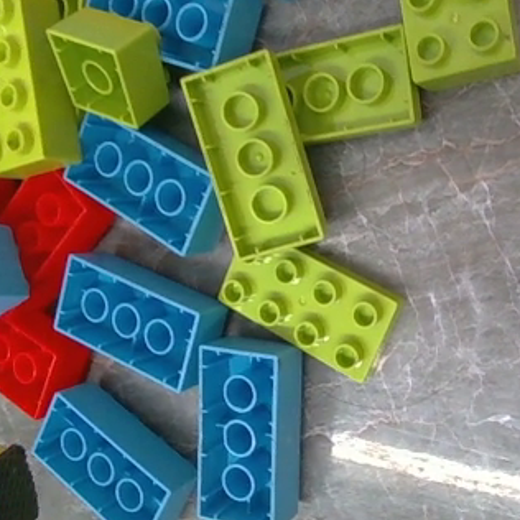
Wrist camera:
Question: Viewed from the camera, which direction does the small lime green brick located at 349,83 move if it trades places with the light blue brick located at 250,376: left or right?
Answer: left

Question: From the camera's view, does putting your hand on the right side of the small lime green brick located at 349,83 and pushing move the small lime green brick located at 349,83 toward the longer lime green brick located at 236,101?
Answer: yes

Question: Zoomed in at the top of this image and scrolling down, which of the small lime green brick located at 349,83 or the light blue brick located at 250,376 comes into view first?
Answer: the small lime green brick

